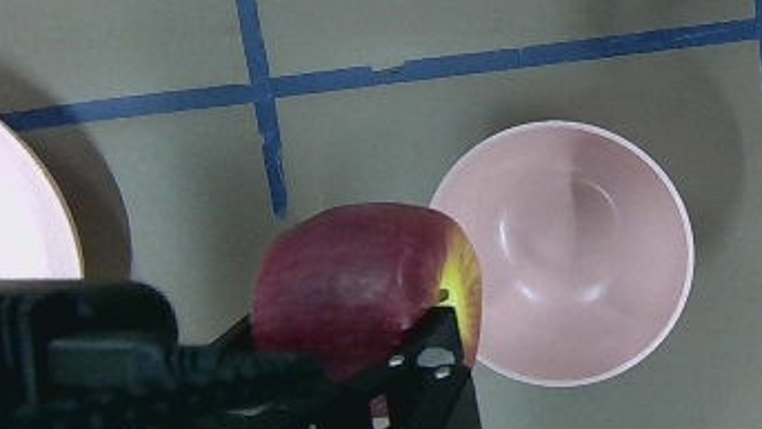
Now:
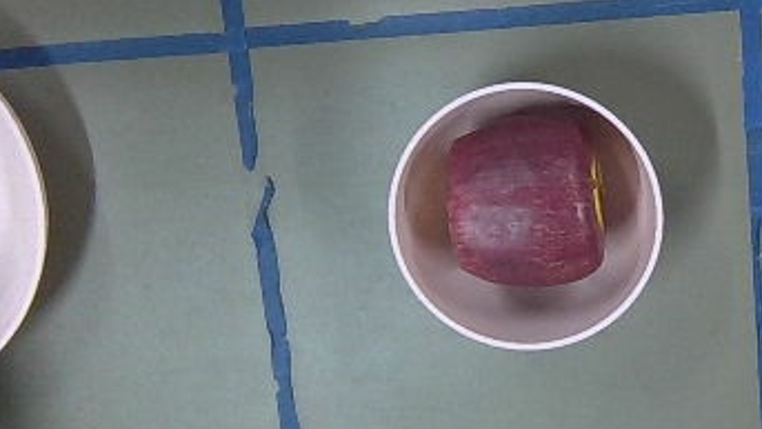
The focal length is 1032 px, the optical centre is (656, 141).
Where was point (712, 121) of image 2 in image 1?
[735, 150]
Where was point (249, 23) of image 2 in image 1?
[274, 73]
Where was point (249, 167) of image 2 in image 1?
[280, 216]
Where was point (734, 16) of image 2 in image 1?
[753, 45]
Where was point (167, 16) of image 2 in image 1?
[193, 70]
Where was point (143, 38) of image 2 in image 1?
[170, 93]
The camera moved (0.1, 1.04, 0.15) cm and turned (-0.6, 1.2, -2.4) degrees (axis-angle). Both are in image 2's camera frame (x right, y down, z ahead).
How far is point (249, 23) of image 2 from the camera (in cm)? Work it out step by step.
In image 1: (274, 73)
Lens distortion: small
Corrected for the turn = (274, 73) rotated by (0.6, -1.2, 2.4) degrees = (252, 45)
Parallax in y = 45 - 23 = 22 px
Pixels from centre = 45 - 141 = -96 px
Depth = (focal length * move down - pixels from centre * move ahead) / parallax = (1032 * 1.04 - (-96) * 0.15) / 22 = (1073.28 - (-14.4)) / 22 = 1087.68 / 22 = 49.4 cm
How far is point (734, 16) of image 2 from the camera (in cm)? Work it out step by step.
In image 1: (753, 45)
Lens distortion: small
Corrected for the turn = (753, 45) rotated by (0.6, -1.2, 2.4) degrees = (735, 38)
Parallax in y = 38 - 16 = 22 px
Pixels from centre = 38 - 141 = -103 px
Depth = (focal length * move down - pixels from centre * move ahead) / parallax = (1032 * 1.04 - (-103) * 0.15) / 22 = (1073.28 - (-15.45)) / 22 = 1088.73 / 22 = 49.5 cm
